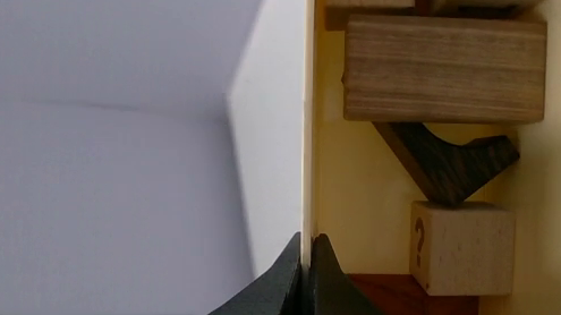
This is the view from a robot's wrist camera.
If the dark notched wedge were nudged away from the picture's centre line, which way would it travel, left or right?
=> right
Say someone nudges the dark notched wedge straight toward the middle of the picture. Would it slide right or left?
=> left
To look directly at the long tan block located at 444,67, should a person sharing the camera's viewpoint turn right or left?
=> right
